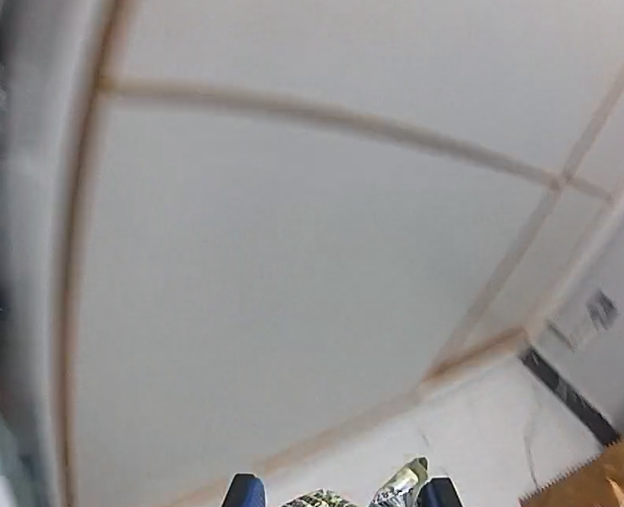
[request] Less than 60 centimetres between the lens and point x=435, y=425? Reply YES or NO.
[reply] NO.
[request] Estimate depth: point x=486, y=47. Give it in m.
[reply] 0.361 metres.
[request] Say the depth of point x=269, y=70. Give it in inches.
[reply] 10.3 inches.
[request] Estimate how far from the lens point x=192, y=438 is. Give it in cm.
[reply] 44.9 centimetres.
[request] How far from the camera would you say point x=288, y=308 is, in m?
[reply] 0.424 metres.
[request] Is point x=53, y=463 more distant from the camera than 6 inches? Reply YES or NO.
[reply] YES.
